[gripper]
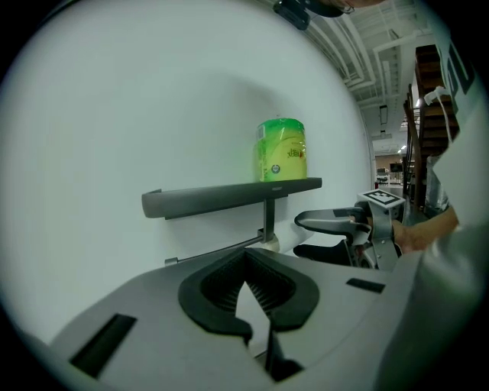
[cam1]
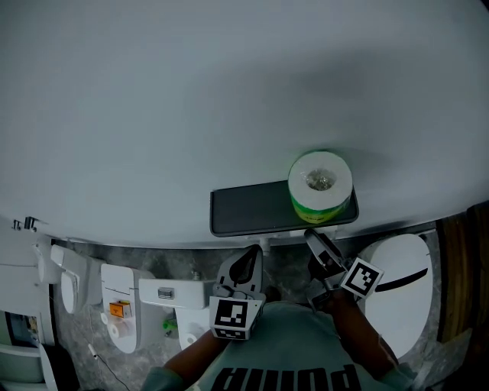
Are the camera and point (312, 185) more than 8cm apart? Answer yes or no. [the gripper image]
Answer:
Yes.
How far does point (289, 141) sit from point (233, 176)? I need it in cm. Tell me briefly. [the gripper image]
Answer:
Around 11.5cm.
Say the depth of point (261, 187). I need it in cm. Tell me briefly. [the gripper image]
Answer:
Estimated at 12.9cm.
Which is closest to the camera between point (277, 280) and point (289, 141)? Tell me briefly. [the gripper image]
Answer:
point (277, 280)
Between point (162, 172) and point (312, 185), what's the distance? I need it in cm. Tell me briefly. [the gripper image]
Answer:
Straight line: 25.1cm.
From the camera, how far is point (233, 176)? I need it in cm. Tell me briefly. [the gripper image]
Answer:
About 21.4cm.
